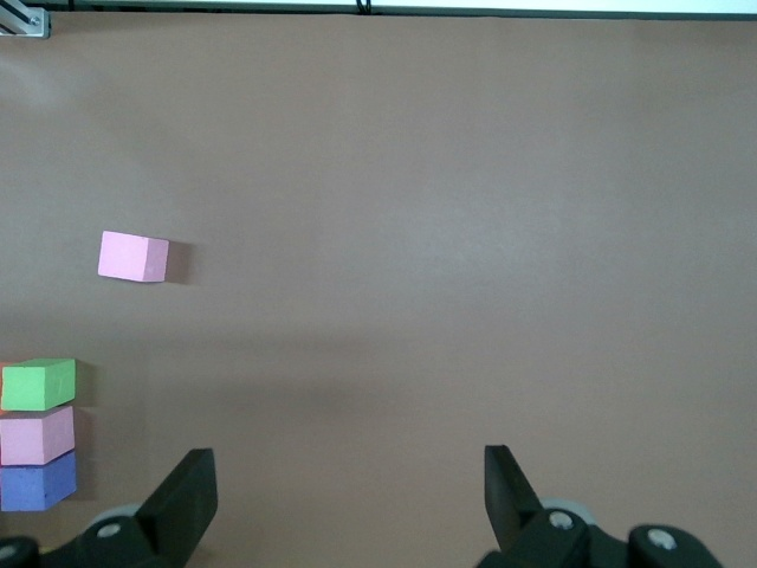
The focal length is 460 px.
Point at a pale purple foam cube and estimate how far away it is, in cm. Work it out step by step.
Pixel: (130, 257)
Edges: (130, 280), (137, 235)
Size in pixels = sqrt((137 - 130)**2 + (280 - 235)**2) = 46 px
Actual size ~ 6.0 cm
Distance from the camera = focal length * actual size / size in pixels = 460 * 6.0 / 46 = 60.0 cm
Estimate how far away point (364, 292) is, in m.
0.65
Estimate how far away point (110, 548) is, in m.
0.10
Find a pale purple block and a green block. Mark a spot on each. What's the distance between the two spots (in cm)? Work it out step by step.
Pale purple block: pixel (32, 437), depth ~ 61.3 cm
Green block: pixel (38, 383), depth ~ 61.0 cm
Difference in the image plane ~ 7.3 cm
Depth difference = 61.3 - 61.0 = 0.3 cm
Total distance = sqrt(difference in the image plane**2 + depth difference**2) = sqrt(7.3**2 + 0.3**2) = 7.3 cm
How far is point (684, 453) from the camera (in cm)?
64.1
